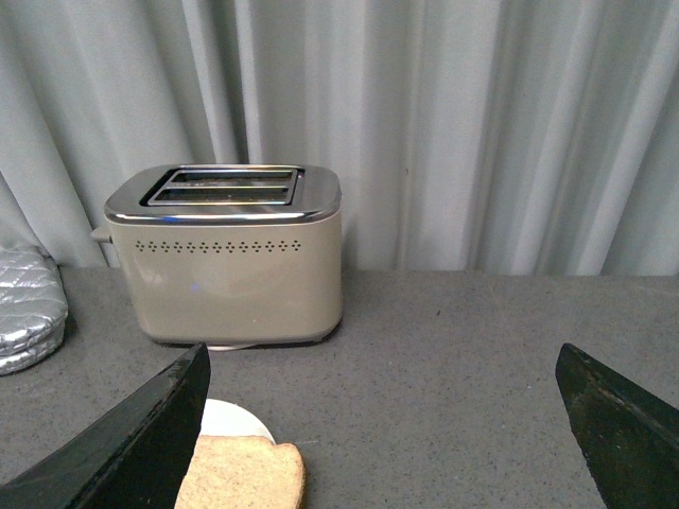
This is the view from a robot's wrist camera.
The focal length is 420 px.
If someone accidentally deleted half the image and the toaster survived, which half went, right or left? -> Right.
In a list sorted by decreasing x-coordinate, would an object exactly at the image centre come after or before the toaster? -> Before.
